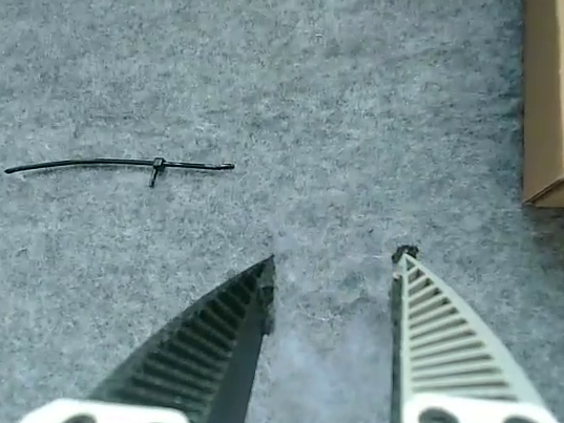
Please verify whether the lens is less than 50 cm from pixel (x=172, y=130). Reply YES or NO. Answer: YES.
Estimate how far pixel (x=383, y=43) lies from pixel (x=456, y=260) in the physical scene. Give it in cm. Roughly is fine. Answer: 10 cm.
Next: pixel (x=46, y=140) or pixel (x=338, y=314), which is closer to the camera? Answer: Pixel (x=338, y=314).
